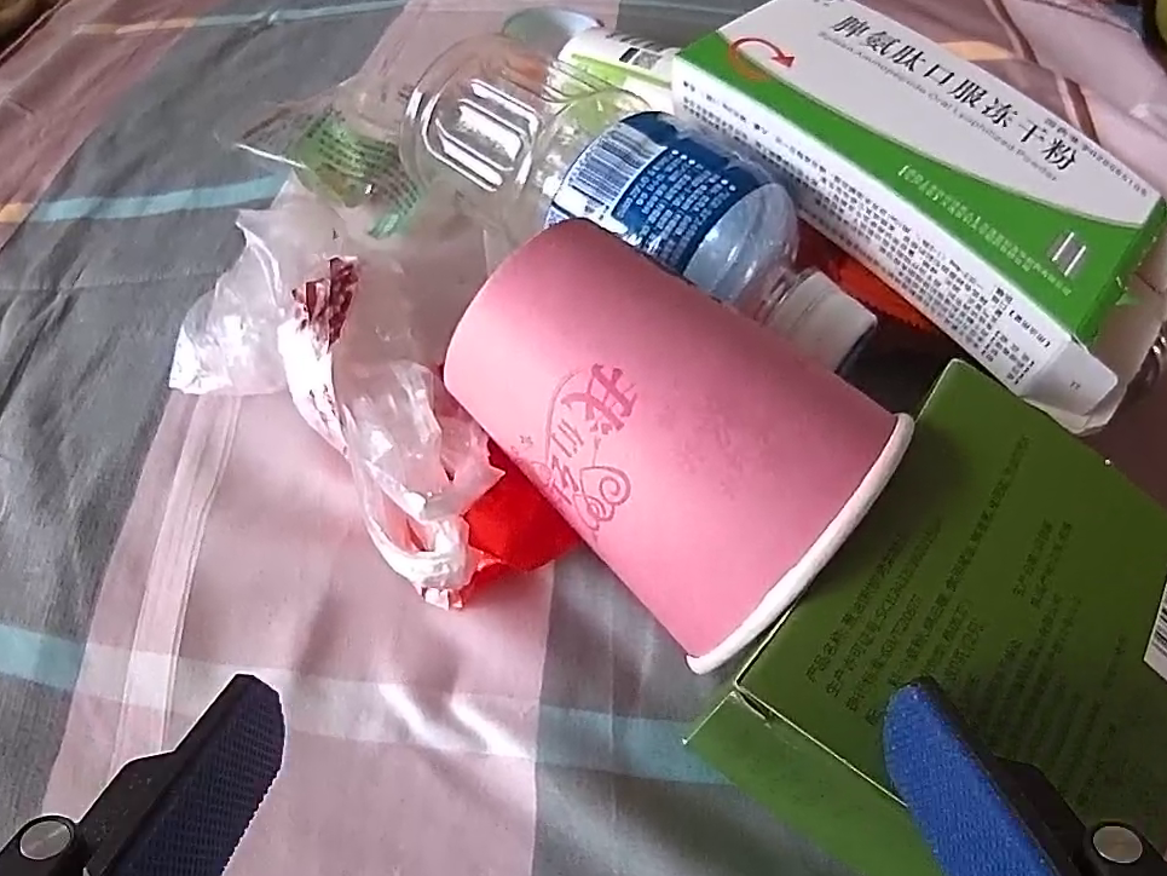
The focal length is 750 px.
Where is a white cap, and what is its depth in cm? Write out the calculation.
Position in the image: (814, 315)
Opposite edges: (785, 292), (856, 347)
Apparent span = sqrt((856 - 785)^2 + (347 - 292)^2) = 90 px
Real span: about 2.3 cm
Distance from the camera = focal length * real span / apparent span = 750 * 2.3 / 90 = 19.2 cm
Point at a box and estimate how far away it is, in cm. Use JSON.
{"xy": [988, 211], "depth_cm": 16.5}
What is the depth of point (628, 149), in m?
0.185
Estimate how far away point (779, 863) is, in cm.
15.3
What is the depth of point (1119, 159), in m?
0.331
